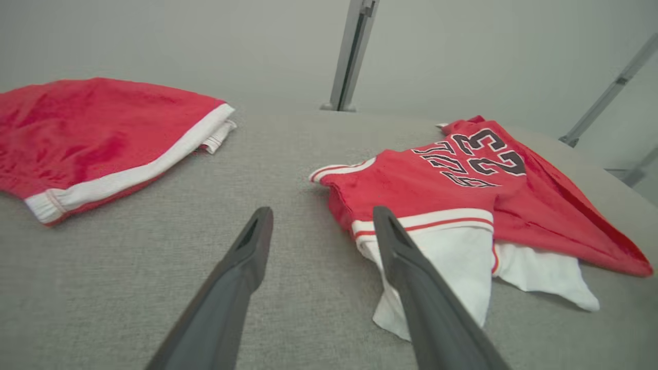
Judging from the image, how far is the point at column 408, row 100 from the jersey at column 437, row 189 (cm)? 64.2 cm
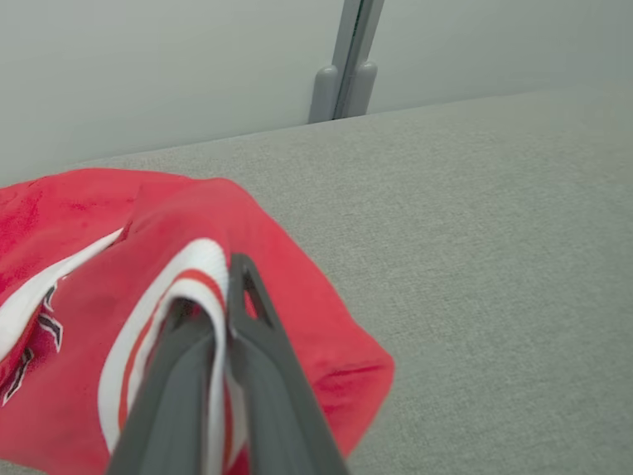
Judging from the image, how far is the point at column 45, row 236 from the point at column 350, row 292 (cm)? 22.7 cm
